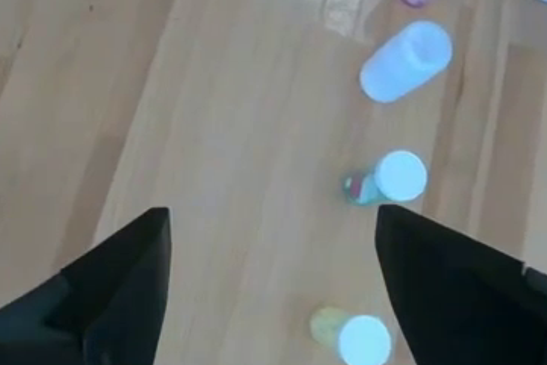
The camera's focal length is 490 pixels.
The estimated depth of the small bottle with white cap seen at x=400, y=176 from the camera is 258 millimetres.
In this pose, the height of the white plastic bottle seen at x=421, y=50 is 63 millimetres.
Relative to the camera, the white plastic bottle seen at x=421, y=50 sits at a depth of 274 millimetres.
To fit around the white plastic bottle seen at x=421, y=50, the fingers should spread 32 millimetres.
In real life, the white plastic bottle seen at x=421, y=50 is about 65 millimetres long.
